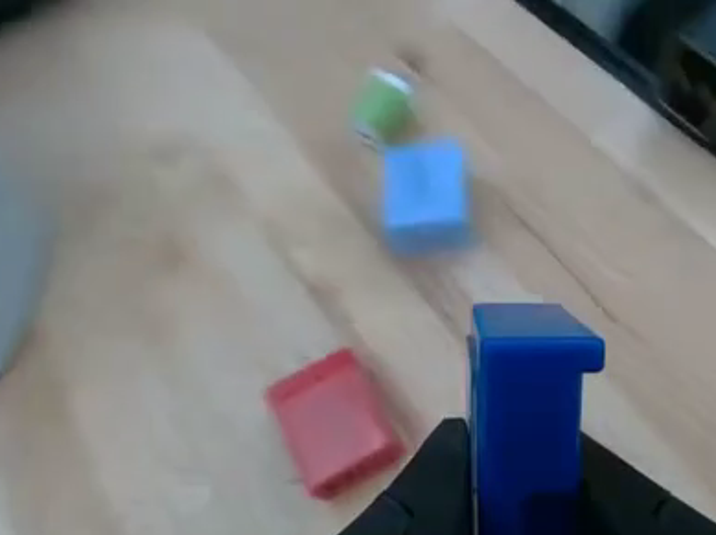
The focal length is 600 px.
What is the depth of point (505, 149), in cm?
36.2
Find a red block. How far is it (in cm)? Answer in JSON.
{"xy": [323, 401], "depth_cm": 27.6}
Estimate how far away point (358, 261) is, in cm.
34.1
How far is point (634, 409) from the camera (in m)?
0.286
